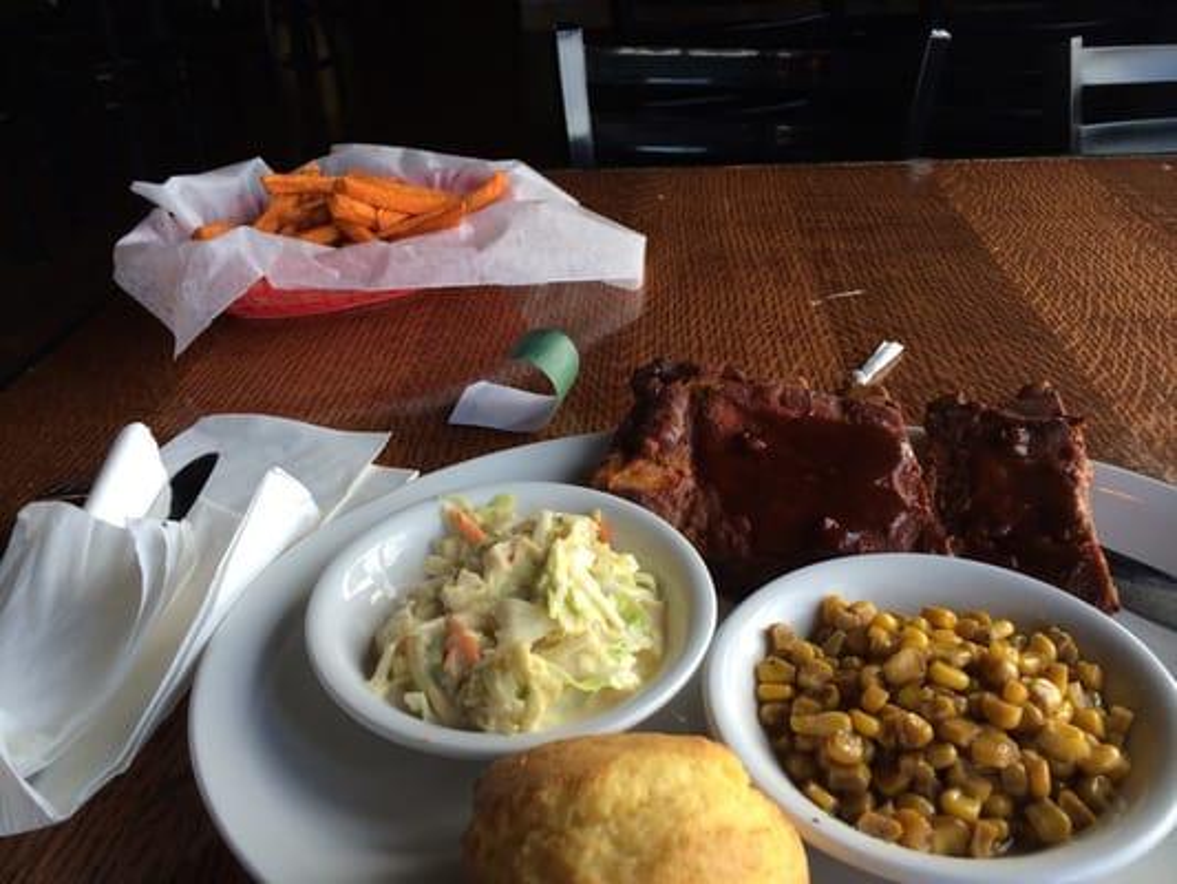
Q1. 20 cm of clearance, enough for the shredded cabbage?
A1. yes

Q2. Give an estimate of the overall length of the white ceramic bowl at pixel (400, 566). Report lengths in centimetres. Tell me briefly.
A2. 13.0 cm end to end.

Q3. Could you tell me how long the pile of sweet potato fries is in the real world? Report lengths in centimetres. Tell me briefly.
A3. Around 14.4 cm, longest side.

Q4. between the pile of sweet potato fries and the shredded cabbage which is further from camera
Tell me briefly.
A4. The pile of sweet potato fries, I'd say.

